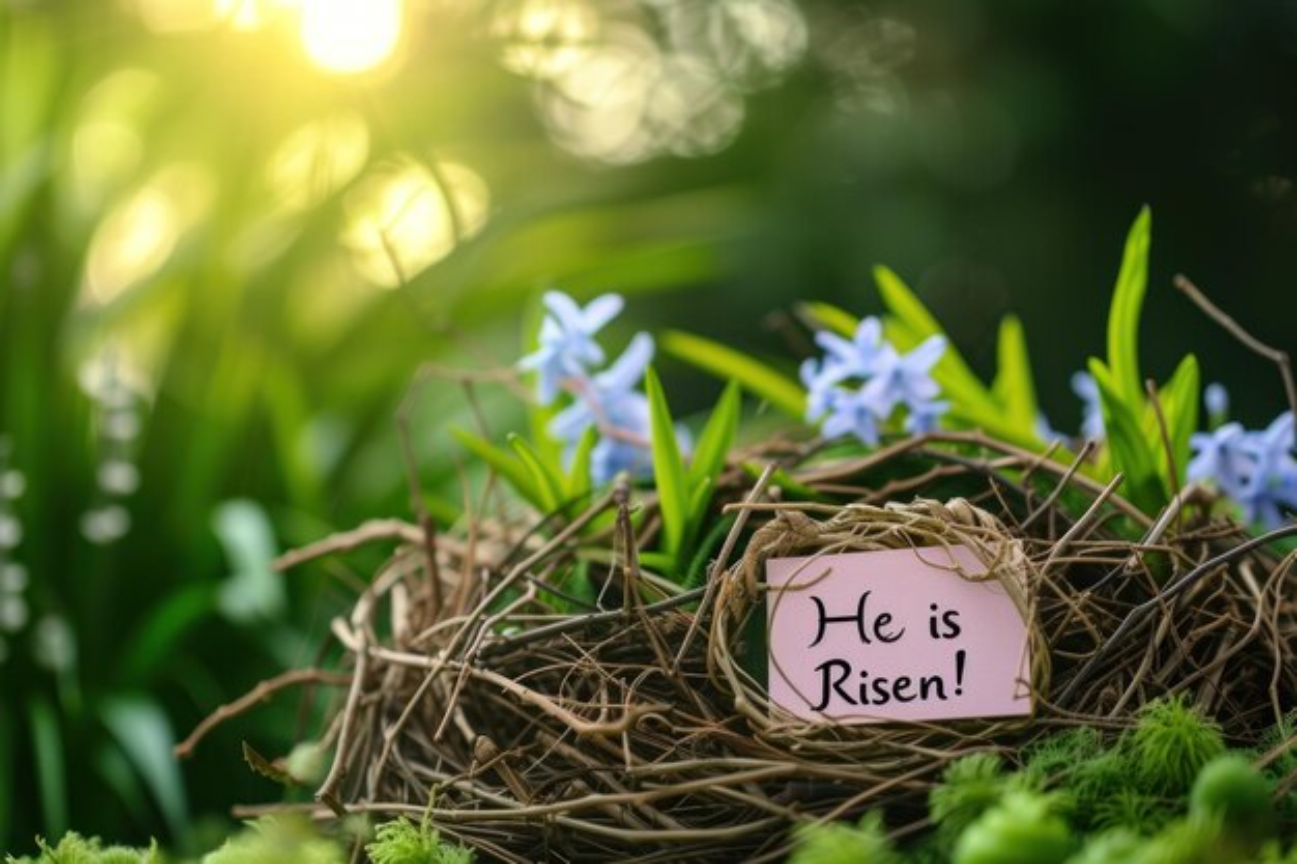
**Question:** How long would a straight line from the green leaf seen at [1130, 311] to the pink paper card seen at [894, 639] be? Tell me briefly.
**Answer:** Approximately 16.3 centimetres.

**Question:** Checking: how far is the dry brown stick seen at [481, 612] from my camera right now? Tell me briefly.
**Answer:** About 61.5 centimetres.

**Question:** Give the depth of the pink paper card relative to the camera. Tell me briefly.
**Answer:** Somewhere near 57.9 centimetres.

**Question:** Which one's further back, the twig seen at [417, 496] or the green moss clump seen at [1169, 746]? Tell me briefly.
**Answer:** It would be the twig.

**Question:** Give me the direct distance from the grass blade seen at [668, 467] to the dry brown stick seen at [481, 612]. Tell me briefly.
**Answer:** 6.9 centimetres

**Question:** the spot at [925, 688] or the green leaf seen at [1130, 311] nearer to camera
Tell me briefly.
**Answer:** Looks like the spot at [925, 688].

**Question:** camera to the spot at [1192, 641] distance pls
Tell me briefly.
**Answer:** About 58.5 centimetres.

